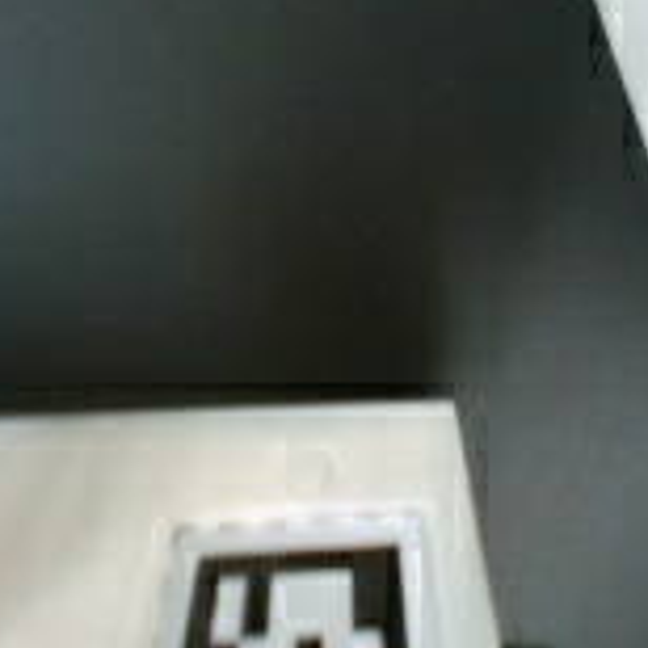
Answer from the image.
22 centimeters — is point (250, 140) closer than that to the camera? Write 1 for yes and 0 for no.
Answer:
1
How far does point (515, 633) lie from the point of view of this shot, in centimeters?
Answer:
10.5 centimeters
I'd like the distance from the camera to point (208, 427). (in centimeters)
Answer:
8.9 centimeters
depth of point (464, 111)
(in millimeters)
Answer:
89 millimeters
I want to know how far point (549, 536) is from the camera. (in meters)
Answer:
0.101 meters
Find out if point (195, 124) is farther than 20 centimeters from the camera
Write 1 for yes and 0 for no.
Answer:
0
